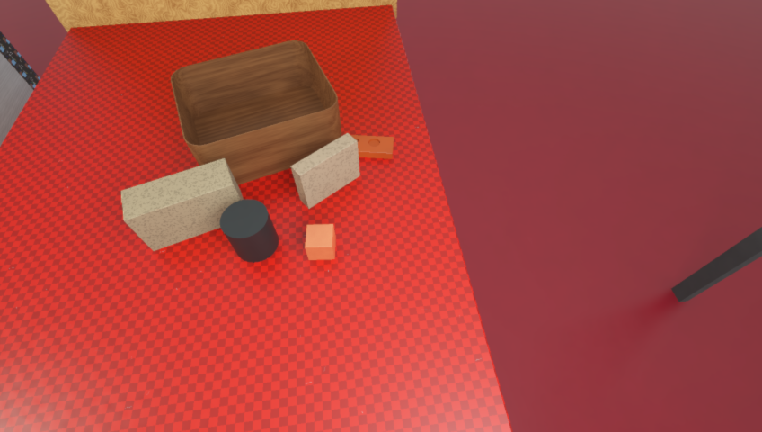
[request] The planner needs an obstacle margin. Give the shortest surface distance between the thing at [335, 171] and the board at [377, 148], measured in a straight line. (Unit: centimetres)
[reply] 2.3
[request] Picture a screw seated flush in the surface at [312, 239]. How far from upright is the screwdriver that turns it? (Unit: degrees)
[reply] 0
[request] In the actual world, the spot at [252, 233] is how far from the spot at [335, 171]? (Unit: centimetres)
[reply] 13.9
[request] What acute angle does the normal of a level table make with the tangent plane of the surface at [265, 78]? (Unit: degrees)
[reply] 0
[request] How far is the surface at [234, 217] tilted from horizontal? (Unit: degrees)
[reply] 0
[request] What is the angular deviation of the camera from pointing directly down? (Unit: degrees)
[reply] 35
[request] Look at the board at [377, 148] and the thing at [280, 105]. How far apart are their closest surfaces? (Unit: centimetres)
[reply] 1.1
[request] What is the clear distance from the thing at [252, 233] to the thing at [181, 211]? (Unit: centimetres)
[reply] 1.7
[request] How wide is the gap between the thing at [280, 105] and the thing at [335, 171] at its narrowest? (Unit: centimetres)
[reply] 3.9
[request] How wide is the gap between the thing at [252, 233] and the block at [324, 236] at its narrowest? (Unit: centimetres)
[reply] 4.1
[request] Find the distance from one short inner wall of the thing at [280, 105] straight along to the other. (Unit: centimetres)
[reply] 20.3
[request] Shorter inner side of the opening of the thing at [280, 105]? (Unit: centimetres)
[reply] 17.5
